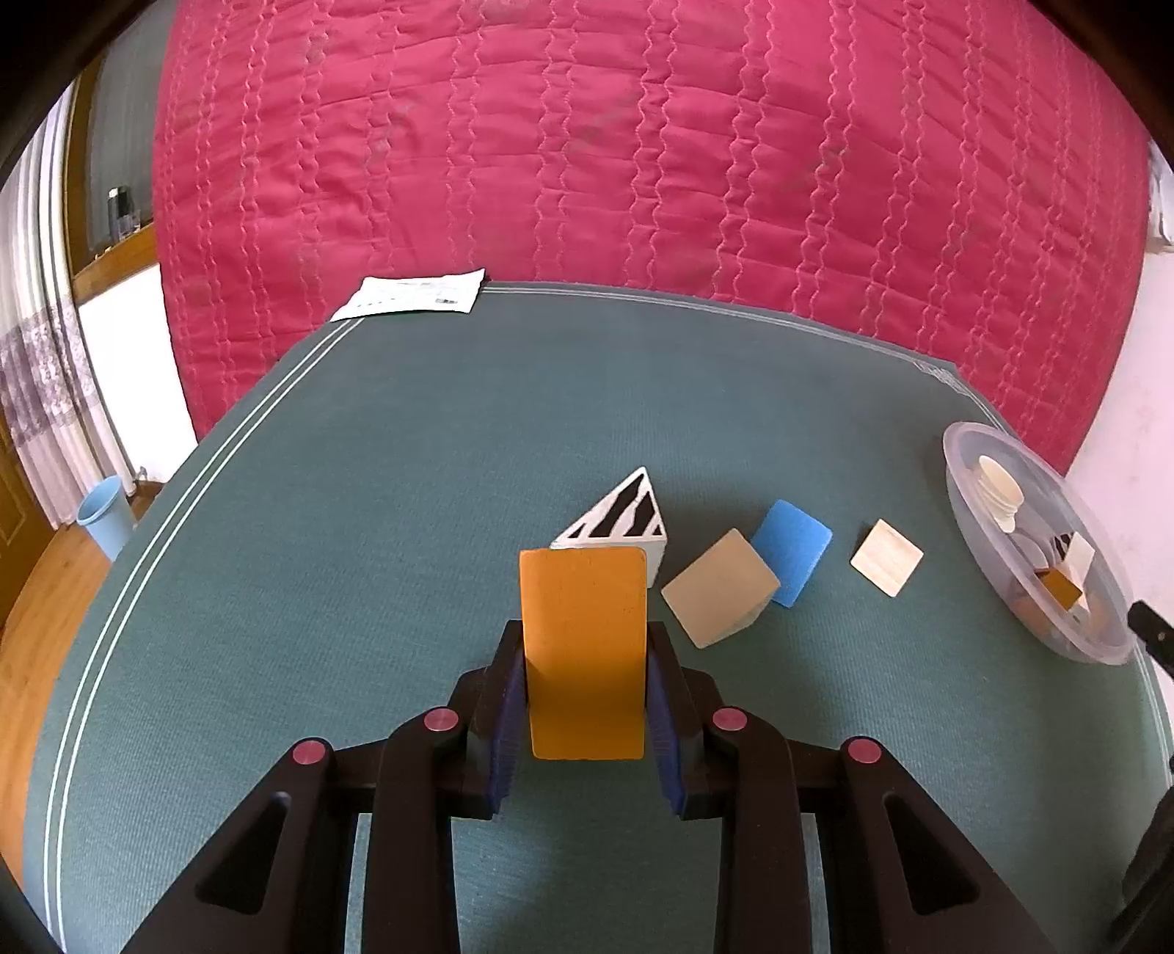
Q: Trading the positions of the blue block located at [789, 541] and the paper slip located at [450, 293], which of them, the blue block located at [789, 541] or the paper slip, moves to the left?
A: The blue block
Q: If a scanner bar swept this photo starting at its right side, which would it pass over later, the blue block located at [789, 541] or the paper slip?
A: The paper slip
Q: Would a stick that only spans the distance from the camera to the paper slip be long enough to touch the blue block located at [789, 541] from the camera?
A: Yes
